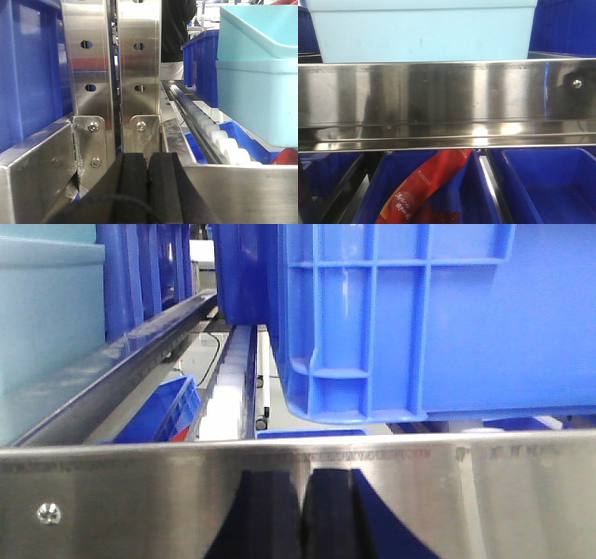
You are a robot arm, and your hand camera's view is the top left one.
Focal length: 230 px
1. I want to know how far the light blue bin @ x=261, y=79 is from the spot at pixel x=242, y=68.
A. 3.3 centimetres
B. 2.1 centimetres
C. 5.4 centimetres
C
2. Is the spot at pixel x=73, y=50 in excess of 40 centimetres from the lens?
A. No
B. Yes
A
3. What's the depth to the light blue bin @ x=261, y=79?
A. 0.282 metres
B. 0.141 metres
A
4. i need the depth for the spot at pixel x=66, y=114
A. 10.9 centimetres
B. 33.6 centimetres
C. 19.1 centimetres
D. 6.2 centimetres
B
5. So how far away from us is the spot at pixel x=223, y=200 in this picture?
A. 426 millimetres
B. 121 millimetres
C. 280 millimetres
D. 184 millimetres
D
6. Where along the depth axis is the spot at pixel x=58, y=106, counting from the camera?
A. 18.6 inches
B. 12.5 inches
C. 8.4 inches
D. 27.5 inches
B
